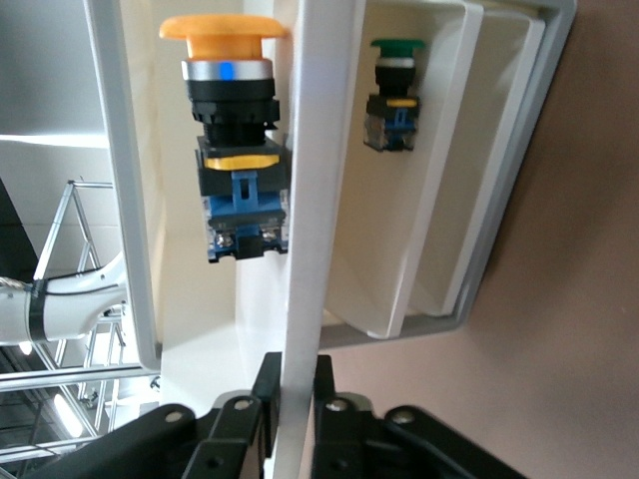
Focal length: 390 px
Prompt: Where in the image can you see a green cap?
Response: column 397, row 47

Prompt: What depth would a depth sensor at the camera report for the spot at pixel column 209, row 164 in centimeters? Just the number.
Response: 14.6

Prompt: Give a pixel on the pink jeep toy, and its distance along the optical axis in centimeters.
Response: not found

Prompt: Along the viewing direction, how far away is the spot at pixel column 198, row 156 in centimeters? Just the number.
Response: 15.3

